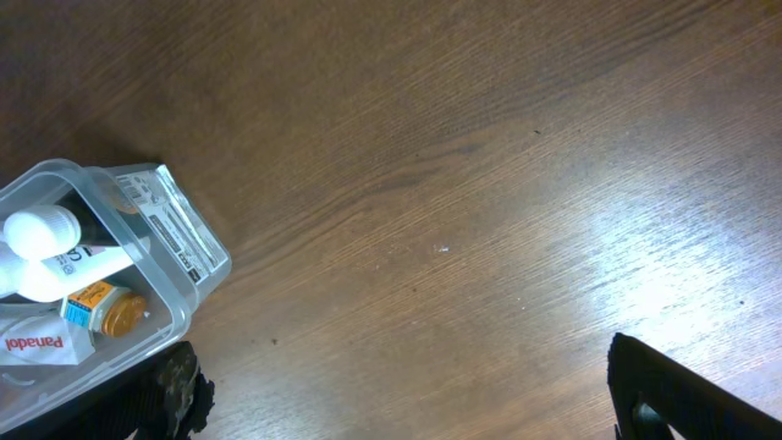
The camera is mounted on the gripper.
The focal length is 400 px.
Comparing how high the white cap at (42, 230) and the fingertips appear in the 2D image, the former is higher.
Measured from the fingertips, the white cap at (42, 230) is 23.6 cm away.
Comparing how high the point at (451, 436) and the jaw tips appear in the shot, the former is lower.
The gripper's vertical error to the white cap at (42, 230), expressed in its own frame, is 2.8 cm down.
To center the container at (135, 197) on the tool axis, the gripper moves 17.2 cm to the left and 2.6 cm down.
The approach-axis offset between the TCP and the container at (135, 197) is 17.4 cm.
